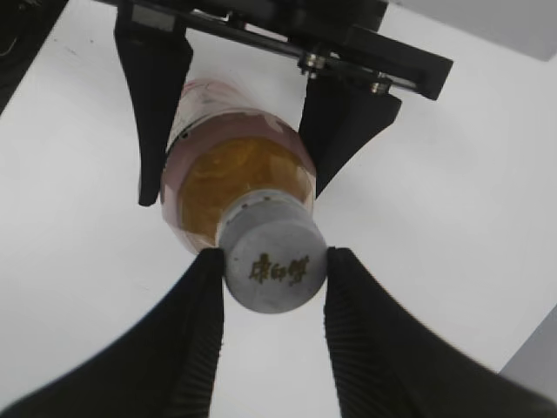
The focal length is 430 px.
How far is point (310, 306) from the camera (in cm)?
38.8
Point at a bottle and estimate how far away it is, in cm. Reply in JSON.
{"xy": [238, 178], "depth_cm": 13.6}
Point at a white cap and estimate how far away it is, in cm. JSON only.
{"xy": [271, 241], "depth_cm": 10.7}
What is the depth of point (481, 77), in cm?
35.4
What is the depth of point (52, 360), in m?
0.346
